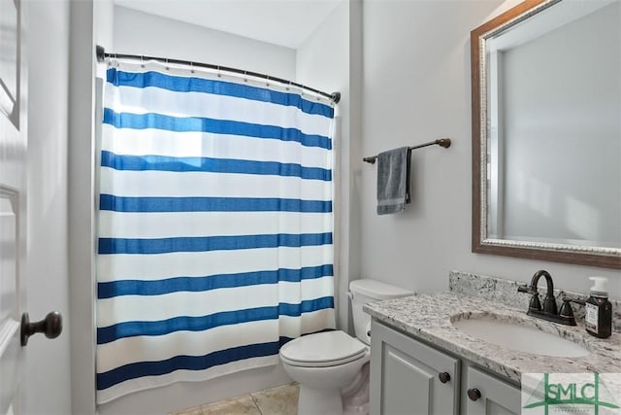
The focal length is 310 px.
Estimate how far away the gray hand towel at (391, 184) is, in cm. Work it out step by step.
Edge pixels: (393, 149), (393, 213)
Physical size ≈ 36.8 cm
Size in pixels = 213 - 149 = 64 px
Depth = focal length · physical size / size in pixels = 310 · 36.8 / 64 = 178.2 cm
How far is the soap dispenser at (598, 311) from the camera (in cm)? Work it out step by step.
Edge pixels: (598, 276), (598, 338)
Physical size ≈ 17.5 cm
Size in pixels = 338 - 276 = 62 px
Depth = focal length · physical size / size in pixels = 310 · 17.5 / 62 = 87.5 cm
